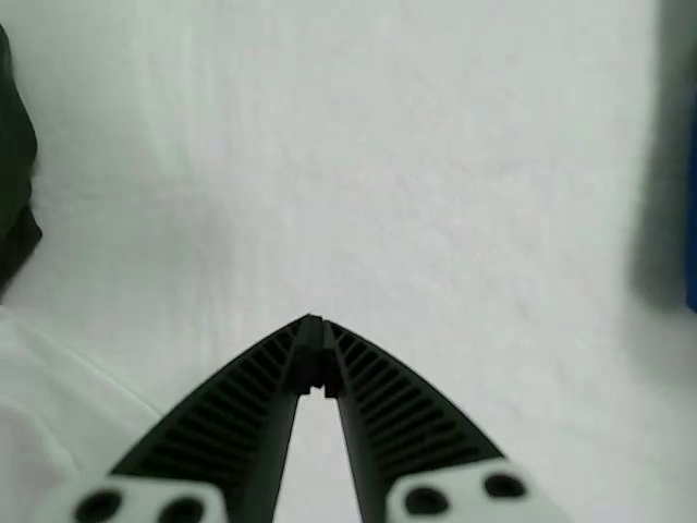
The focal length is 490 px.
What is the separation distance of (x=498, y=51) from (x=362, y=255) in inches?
3.45

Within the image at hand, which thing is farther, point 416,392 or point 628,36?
point 628,36

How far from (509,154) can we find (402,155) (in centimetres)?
3.8

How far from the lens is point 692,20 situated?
170mm

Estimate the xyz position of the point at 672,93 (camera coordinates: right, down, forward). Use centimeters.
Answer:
(11.4, -5.9, 17.3)

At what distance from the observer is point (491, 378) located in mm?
185

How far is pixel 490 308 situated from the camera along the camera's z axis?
18.3 centimetres

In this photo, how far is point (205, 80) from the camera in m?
0.185

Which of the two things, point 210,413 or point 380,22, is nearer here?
point 210,413

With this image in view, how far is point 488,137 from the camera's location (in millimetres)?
179

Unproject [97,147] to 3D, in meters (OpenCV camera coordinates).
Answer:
(-0.096, -0.044, 0.190)

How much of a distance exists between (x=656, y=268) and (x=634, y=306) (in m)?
0.016

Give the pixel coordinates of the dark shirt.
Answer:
(12, 196)

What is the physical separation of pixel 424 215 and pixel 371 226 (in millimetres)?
20

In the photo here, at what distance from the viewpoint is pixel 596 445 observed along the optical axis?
0.602 ft

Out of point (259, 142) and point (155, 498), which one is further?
point (259, 142)

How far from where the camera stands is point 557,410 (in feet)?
0.603

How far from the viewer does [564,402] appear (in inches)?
7.23
